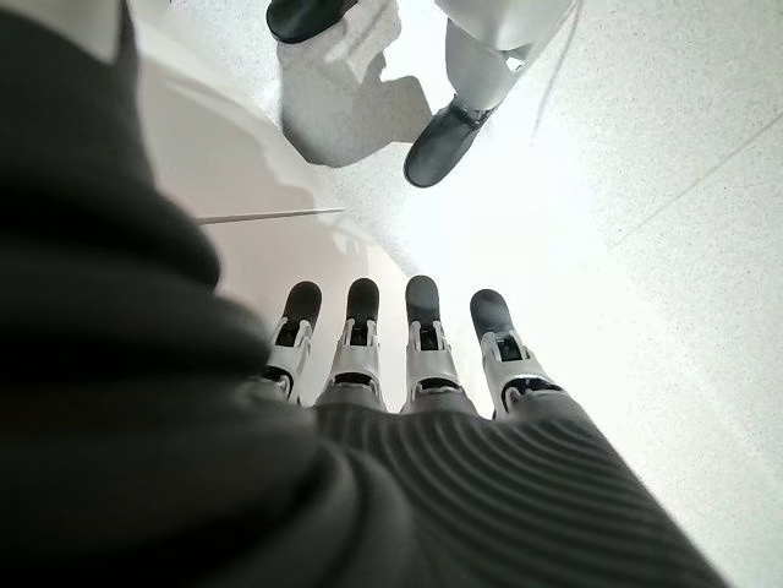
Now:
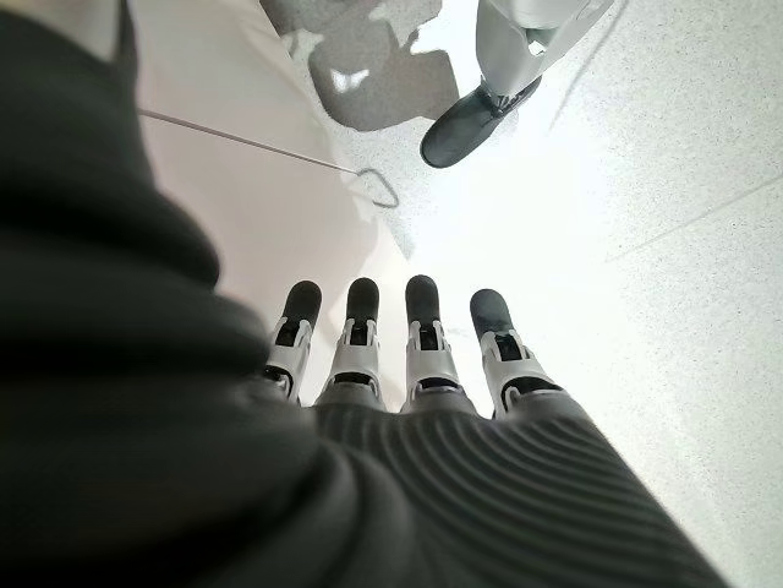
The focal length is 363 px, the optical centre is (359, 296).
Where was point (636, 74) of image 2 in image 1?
[600, 62]
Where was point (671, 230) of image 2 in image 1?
[665, 205]
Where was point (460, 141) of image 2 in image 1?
[443, 158]
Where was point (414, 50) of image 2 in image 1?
[383, 79]
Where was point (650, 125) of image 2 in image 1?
[623, 109]
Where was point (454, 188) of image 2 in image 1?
[444, 203]
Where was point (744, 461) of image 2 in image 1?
out of view
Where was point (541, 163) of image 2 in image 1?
[525, 164]
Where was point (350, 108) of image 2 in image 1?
[326, 146]
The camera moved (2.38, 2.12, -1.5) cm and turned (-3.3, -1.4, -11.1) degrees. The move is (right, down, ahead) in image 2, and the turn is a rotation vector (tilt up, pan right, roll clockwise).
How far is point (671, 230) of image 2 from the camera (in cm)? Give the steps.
Match in image 1: (665, 205)
Lens distortion: small
Without the rotation = (665, 205) rotated by (3.3, 1.4, 11.1) degrees = (699, 244)
Parallax in x = 699 - 671 = 28 px
Pixels from centre = 699 - 359 = 340 px
Depth = (focal length * move right - pixels from centre * move ahead) / parallax = (363 * 2.38 - 340 * (-1.5)) / 28 = (863.94 - (-510)) / 28 = 1373.94 / 28 = 49.1 cm
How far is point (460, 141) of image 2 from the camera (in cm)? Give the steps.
Match in image 1: (443, 158)
Lens distortion: small
Without the rotation = (443, 158) rotated by (3.3, 1.4, 11.1) degrees = (482, 153)
Parallax in x = 482 - 460 = 22 px
Pixels from centre = 482 - 359 = 123 px
Depth = (focal length * move right - pixels from centre * move ahead) / parallax = (363 * 2.38 - 123 * (-1.5)) / 22 = (863.94 - (-184.5)) / 22 = 1048.44 / 22 = 47.7 cm
